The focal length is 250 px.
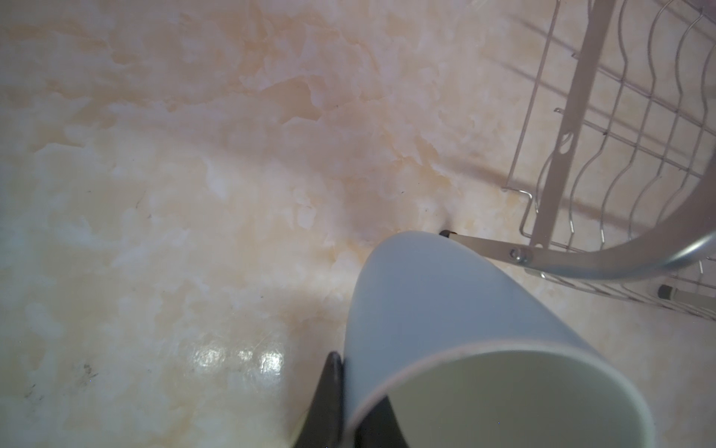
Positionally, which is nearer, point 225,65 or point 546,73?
point 225,65

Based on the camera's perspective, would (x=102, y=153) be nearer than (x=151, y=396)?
Yes

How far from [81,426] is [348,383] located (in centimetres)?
22.7

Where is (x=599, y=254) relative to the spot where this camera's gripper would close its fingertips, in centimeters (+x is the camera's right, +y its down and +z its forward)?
(10.9, -3.8, 1.3)

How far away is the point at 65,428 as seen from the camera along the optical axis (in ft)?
0.559

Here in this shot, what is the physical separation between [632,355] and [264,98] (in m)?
0.477

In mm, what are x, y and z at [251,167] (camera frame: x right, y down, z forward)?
(-70, -38, 180)

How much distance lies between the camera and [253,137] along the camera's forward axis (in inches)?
7.03

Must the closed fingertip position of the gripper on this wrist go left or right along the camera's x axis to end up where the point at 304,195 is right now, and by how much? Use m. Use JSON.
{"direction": "left", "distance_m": 0.033}

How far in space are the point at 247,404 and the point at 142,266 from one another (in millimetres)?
126

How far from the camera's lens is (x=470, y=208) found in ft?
0.741

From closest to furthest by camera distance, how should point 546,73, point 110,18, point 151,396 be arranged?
point 110,18, point 151,396, point 546,73

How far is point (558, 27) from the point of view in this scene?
8.94 inches

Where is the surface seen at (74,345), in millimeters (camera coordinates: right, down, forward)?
(-183, 76, 166)

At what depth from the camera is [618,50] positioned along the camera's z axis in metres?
0.246

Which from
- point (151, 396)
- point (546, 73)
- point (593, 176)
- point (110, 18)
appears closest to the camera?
point (110, 18)

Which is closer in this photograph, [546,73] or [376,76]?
[376,76]

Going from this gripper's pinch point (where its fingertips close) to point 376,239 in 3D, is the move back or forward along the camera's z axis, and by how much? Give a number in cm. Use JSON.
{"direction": "forward", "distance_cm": 11.4}

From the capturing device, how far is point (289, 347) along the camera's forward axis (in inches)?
7.90

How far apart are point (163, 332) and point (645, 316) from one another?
50.0 centimetres

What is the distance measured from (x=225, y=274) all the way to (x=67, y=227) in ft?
0.320

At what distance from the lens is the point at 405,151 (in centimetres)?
20.6

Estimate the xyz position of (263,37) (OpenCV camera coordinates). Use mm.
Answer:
(-59, -121, 173)

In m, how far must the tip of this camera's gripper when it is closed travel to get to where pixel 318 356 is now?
0.127

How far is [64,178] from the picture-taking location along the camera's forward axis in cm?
15.6

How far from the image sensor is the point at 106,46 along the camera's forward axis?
154mm

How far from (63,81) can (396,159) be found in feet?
0.725
